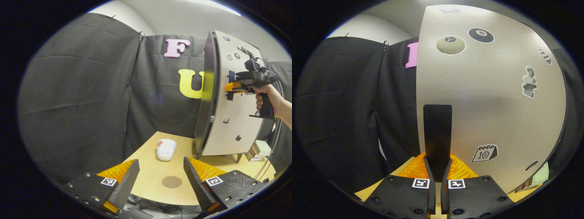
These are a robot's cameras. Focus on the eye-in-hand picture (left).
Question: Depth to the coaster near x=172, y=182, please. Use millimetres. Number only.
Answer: 366

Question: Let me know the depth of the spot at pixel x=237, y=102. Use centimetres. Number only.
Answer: 32.2

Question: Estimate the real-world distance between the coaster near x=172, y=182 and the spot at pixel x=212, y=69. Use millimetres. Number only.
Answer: 736

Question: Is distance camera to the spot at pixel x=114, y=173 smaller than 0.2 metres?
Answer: yep

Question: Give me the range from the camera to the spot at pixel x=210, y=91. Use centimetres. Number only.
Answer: 42.4

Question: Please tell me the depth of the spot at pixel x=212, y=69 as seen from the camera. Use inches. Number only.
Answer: 15.7

